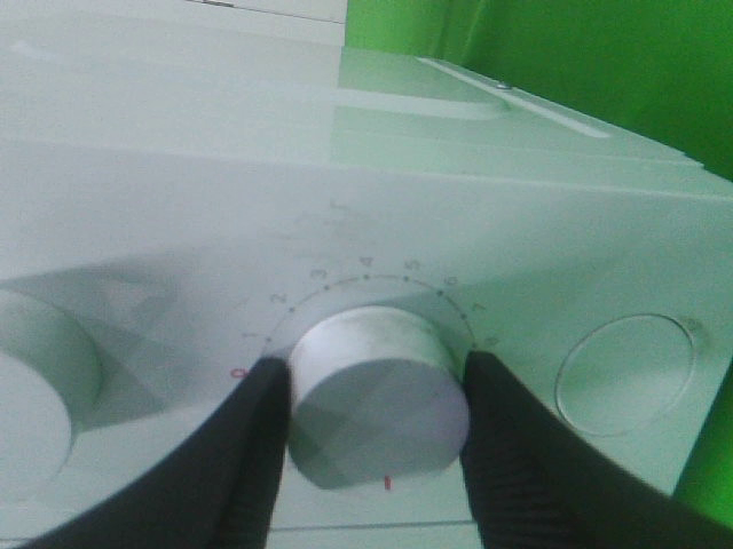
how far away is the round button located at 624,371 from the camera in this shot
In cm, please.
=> 13.4
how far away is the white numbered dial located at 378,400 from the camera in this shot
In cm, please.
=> 10.8
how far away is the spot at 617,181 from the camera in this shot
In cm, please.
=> 12.0
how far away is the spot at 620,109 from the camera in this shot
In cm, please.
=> 21.2
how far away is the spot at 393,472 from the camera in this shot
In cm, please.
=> 11.5
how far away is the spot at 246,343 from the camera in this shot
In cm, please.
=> 11.7
